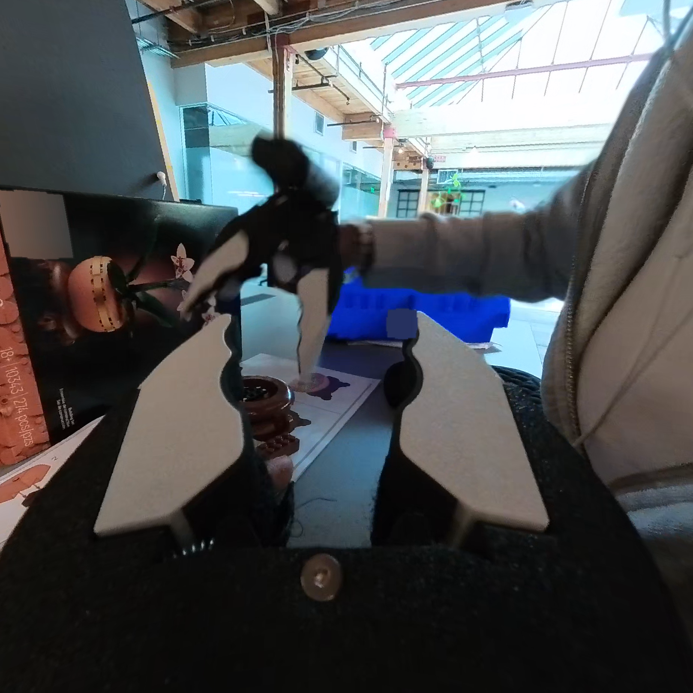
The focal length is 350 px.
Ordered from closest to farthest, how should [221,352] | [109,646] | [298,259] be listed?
1. [109,646]
2. [221,352]
3. [298,259]

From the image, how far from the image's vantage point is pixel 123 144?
1.280ft

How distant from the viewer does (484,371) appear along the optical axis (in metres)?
0.098

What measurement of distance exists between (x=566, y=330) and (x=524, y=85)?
6.530 metres

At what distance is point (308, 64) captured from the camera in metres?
4.826

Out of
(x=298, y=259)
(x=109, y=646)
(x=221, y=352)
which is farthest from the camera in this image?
(x=298, y=259)

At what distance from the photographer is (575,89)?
490.8 centimetres

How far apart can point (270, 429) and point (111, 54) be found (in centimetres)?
47.6

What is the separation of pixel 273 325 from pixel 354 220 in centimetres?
29.9

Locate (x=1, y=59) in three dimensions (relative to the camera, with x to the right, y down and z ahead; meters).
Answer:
(-0.318, -0.263, 0.287)

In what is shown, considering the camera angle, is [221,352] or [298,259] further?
[298,259]

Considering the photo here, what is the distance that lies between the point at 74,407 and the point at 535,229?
18.32 inches

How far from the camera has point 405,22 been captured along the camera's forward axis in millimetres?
3476

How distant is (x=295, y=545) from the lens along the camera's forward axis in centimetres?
19.8

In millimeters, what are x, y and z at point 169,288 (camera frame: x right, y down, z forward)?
(-178, -58, 331)

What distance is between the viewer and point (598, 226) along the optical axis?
0.275 meters

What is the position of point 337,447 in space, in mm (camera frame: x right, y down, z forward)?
(-9, 83, 288)

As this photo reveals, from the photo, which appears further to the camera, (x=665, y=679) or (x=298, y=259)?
(x=298, y=259)

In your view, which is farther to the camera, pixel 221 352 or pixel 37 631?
pixel 221 352

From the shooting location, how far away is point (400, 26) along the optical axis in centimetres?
352.7

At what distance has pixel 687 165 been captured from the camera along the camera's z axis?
21.4 cm

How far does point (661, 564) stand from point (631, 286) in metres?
0.139

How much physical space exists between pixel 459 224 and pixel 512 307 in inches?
25.01
